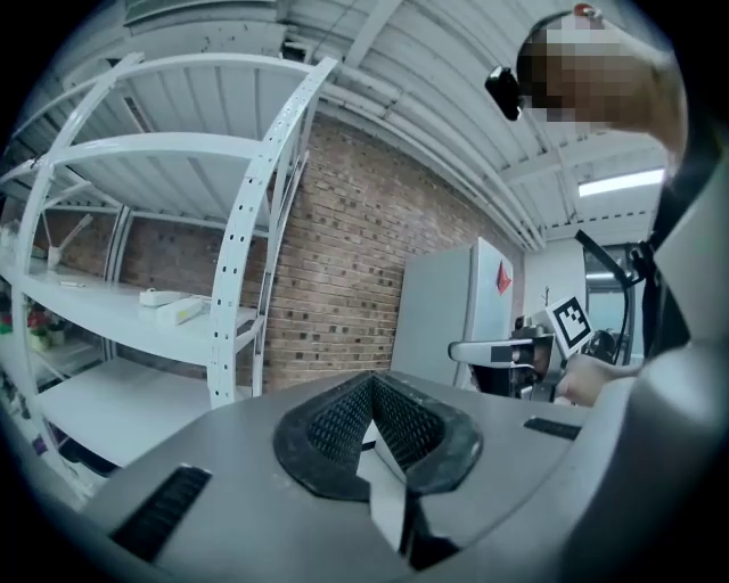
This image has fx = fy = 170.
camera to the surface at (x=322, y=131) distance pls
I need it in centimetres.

97.7

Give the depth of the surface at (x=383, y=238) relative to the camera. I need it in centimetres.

119.3

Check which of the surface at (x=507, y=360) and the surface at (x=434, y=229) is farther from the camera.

surface at (x=434, y=229)

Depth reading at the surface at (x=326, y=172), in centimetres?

100.1

